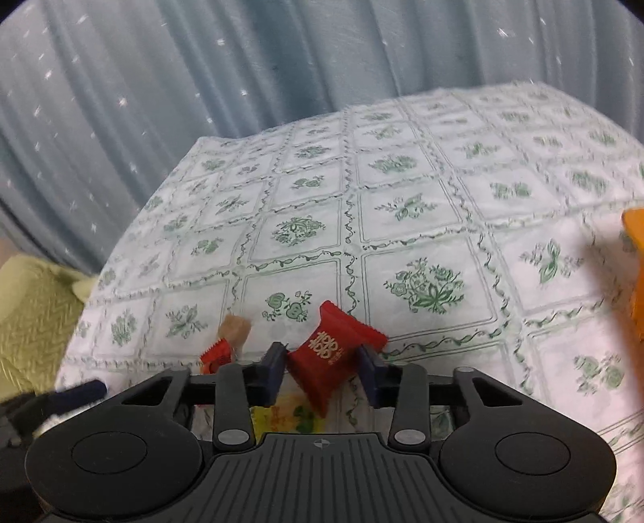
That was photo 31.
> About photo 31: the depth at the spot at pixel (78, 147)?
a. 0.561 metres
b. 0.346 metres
a
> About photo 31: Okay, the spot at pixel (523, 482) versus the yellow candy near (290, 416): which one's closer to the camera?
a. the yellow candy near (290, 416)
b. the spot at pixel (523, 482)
b
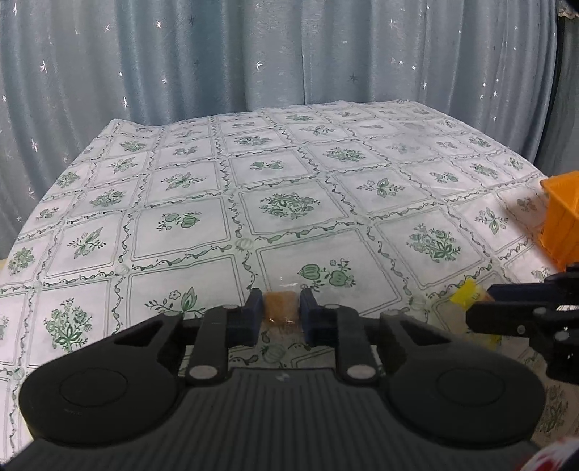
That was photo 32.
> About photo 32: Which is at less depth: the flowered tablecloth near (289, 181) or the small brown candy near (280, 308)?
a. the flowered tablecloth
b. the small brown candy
b
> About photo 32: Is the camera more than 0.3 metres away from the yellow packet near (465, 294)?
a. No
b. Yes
a
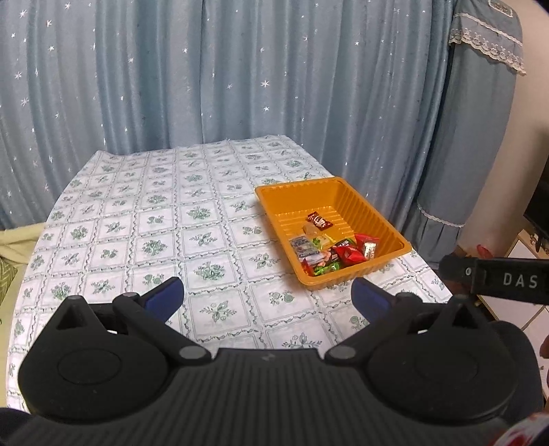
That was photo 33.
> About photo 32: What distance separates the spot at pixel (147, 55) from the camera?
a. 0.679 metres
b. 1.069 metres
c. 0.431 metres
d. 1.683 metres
c
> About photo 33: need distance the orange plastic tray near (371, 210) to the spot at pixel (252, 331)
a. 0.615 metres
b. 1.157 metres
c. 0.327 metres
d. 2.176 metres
c
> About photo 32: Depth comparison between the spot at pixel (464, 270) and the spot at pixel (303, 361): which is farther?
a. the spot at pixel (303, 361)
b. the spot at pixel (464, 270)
b
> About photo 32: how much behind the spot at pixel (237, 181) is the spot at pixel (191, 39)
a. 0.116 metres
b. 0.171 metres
b
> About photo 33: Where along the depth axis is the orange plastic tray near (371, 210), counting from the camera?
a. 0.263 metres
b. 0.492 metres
b
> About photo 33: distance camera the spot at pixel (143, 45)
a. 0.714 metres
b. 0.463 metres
a
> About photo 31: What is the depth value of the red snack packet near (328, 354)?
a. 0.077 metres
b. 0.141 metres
b
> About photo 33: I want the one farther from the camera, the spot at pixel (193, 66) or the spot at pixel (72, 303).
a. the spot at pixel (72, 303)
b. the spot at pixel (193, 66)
b
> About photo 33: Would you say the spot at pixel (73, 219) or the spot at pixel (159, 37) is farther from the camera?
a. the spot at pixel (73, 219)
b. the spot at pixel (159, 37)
b
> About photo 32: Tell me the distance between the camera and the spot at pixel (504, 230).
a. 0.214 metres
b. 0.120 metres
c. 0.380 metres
a
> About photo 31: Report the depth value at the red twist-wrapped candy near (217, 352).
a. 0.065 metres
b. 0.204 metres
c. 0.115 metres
b
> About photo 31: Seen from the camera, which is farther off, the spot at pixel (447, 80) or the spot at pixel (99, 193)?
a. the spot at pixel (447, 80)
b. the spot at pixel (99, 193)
b
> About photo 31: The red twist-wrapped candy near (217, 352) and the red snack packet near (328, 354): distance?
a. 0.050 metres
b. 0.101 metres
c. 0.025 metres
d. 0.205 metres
b
